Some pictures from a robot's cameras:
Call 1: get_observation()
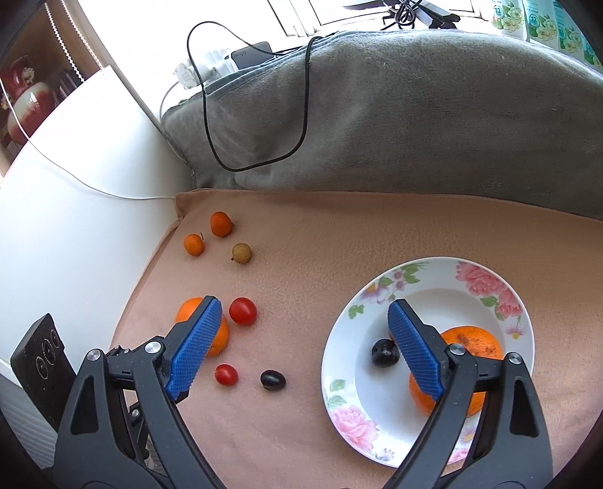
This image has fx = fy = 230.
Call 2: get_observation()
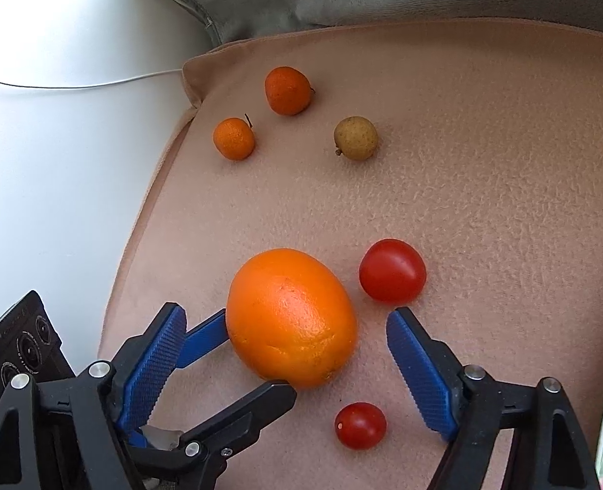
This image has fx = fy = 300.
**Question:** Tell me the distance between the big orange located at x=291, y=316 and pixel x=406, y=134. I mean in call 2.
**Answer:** 128 mm.

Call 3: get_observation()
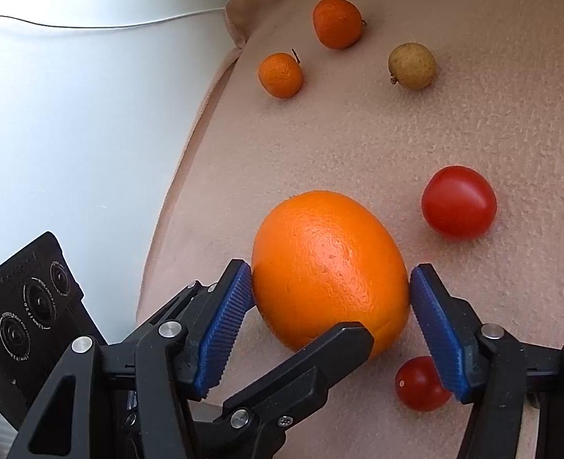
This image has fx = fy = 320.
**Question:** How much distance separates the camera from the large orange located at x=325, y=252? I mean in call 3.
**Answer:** 108 mm.

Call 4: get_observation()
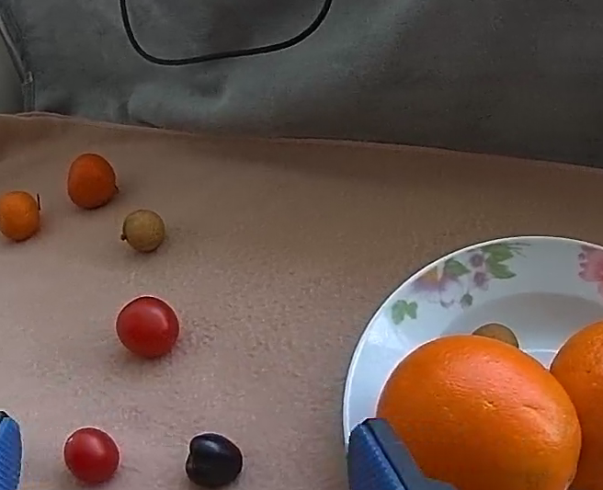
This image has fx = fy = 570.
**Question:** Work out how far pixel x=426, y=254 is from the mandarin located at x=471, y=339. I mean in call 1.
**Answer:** 117 mm.

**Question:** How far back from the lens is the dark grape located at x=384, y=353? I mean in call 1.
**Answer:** 161 mm.

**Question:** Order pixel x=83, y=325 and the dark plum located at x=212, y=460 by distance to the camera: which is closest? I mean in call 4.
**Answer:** The dark plum located at x=212, y=460.

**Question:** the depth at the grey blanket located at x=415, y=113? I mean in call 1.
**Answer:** 160 mm.

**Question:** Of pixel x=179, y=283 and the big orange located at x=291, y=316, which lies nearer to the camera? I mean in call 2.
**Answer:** The big orange located at x=291, y=316.

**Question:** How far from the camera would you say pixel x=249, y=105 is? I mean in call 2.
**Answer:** 273 mm.

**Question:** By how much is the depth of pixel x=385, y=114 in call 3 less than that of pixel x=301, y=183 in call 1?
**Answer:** 127 mm.

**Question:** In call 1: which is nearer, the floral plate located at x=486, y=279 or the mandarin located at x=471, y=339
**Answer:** The mandarin.

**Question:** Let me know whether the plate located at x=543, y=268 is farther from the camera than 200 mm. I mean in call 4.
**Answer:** Yes.

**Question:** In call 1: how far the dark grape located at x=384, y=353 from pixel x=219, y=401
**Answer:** 188 mm.

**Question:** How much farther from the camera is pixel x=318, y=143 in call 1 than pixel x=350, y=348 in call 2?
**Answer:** 103 mm.

